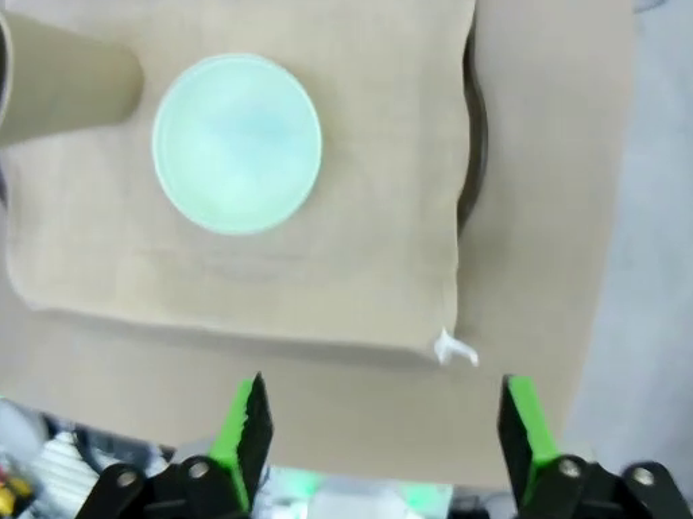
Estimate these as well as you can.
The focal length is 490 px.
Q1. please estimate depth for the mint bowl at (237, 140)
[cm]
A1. 31.5

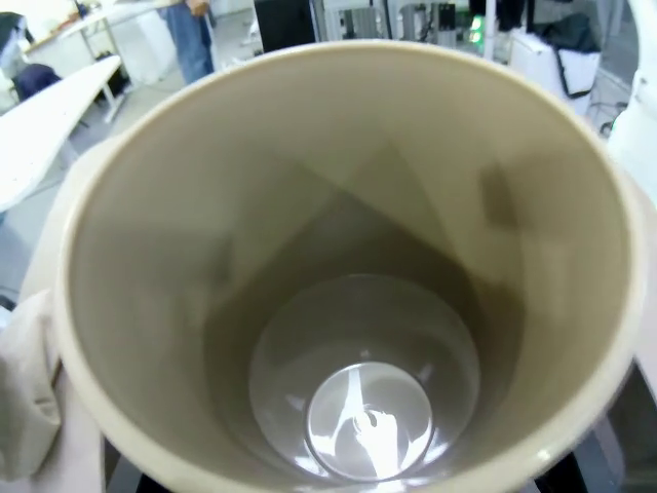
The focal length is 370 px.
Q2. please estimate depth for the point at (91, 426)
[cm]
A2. 18.5

